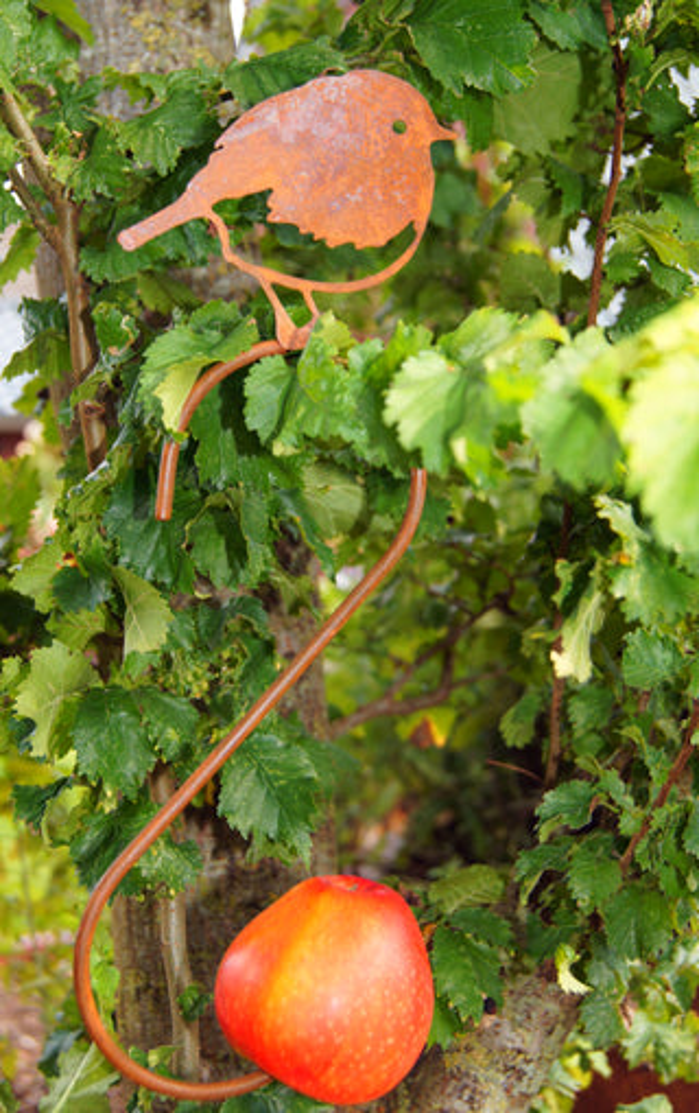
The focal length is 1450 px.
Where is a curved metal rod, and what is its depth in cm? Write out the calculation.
Pixel: (186, 797)
Edge pixels: (108, 1052), (416, 469)
Size in the image = √((416 - 108)² + (1052 - 469)²) = 659 px
Real size ≈ 22.1 cm
Depth = focal length · real size / size in the image = 1450 · 22.1 / 659 = 48.6 cm
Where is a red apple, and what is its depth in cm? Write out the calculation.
Pixel: (328, 989)
Edge pixels: (320, 1100), (339, 877)
Size in the image = √((339 - 320)² + (1100 - 877)²) = 224 px
Real size ≈ 7.5 cm
Depth = focal length · real size / size in the image = 1450 · 7.5 / 224 = 48.5 cm
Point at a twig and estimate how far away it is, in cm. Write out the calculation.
Pixel: (175, 952)
Edge pixels: (160, 770), (188, 1076)
Size in the image = √((188 - 160)² + (1076 - 770)²) = 307 px
Real size ≈ 12.6 cm
Depth = focal length · real size / size in the image = 1450 · 12.6 / 307 = 59.5 cm
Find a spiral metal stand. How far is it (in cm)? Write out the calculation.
Pixel: (337, 202)
Edge pixels: (145, 1085), (354, 71)
Size in the image = √((354 - 145)² + (1085 - 71)²) = 1035 px
Real size ≈ 35.1 cm
Depth = focal length · real size / size in the image = 1450 · 35.1 / 1035 = 49.2 cm
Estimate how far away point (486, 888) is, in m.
0.66
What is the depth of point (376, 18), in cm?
56.6
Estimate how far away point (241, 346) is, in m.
0.49
